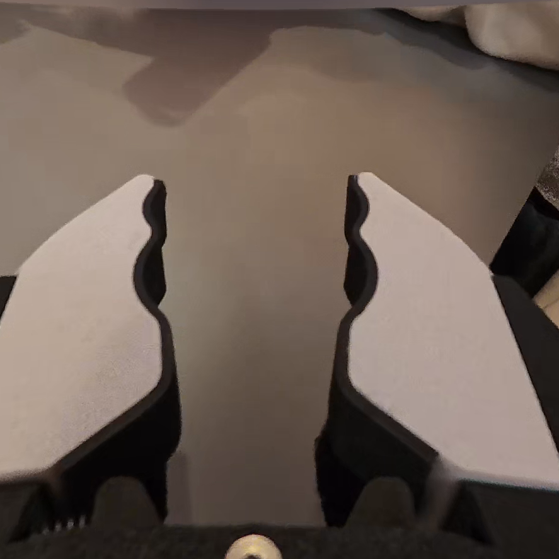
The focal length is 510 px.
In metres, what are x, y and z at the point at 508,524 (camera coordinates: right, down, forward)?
(0.025, 0.027, 0.061)

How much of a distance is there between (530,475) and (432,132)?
30.2cm

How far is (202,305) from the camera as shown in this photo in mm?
244

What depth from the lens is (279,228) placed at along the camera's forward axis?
0.27 m

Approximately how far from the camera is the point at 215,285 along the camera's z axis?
0.819 feet

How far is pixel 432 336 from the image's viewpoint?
0.08 m

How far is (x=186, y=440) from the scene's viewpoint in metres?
0.21

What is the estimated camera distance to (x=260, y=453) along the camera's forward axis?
0.720 feet

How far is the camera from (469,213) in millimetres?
304

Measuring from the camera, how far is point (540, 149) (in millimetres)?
345

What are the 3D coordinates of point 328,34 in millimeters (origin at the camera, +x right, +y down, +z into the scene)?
(37, -184, 361)

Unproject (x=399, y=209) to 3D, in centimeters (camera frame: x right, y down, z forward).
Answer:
(2.6, -1.6, 11.0)

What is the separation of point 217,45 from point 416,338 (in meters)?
0.31

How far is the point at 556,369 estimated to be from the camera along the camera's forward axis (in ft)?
0.26
